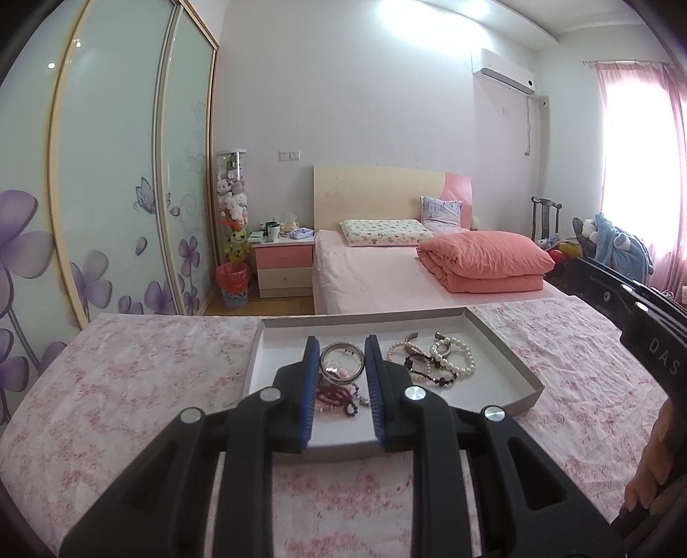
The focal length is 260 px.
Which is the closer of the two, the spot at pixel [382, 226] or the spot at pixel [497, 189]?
spot at pixel [382, 226]
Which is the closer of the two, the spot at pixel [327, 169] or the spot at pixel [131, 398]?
spot at pixel [131, 398]
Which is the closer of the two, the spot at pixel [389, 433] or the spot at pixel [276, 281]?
spot at pixel [389, 433]
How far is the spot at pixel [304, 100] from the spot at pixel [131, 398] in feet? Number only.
7.5
